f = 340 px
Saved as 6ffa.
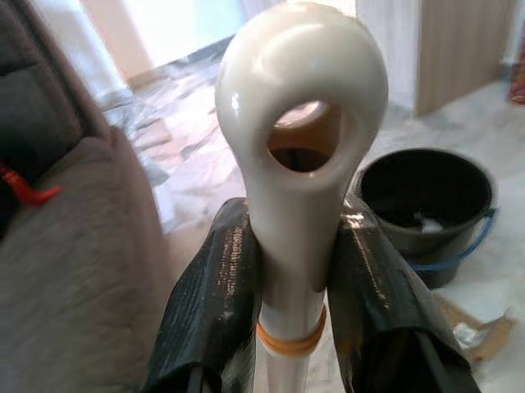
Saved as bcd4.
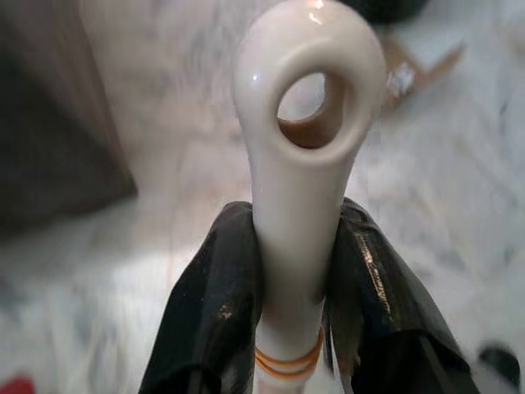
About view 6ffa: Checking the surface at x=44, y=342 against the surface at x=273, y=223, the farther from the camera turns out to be the surface at x=44, y=342.
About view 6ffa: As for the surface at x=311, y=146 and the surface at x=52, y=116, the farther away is the surface at x=52, y=116.
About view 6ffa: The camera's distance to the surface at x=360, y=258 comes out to 6.8 cm.
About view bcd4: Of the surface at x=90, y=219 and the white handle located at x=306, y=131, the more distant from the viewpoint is the surface at x=90, y=219.
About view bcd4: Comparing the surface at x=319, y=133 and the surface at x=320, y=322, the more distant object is the surface at x=320, y=322.
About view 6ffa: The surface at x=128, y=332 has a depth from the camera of 39.1 cm.
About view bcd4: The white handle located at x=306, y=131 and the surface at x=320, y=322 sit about 6.1 cm from each other.
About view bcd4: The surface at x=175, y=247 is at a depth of 72.5 cm.
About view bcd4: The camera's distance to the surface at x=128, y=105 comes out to 81.6 cm.
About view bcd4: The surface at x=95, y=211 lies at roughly 78.0 cm from the camera.
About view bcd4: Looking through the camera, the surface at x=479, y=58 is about 79.0 cm away.
